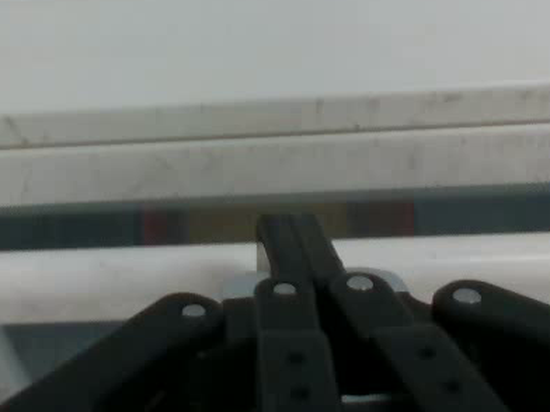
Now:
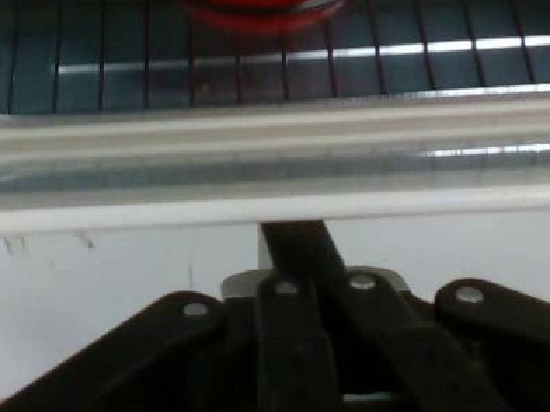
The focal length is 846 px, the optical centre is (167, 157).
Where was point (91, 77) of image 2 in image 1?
hidden
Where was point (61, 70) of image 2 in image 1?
hidden
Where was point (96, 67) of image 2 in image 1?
hidden
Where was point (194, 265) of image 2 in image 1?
out of view
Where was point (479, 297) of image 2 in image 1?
on the gripper
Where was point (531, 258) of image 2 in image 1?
out of view
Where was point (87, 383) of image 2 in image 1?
on the gripper
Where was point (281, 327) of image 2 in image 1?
on the gripper
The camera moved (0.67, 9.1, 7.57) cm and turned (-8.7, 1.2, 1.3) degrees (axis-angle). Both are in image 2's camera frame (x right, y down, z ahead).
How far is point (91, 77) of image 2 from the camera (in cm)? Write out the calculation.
In image 1: hidden, so can't triangulate
Depth ≈ 43.8 cm
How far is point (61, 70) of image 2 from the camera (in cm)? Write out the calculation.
In image 1: hidden, so can't triangulate
Depth ≈ 44.1 cm
